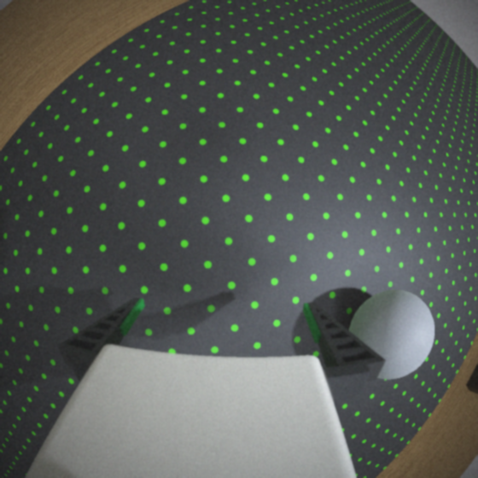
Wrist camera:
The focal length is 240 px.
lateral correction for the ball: right
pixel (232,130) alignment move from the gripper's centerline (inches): 0 right; 4 up
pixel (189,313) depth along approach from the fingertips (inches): 1
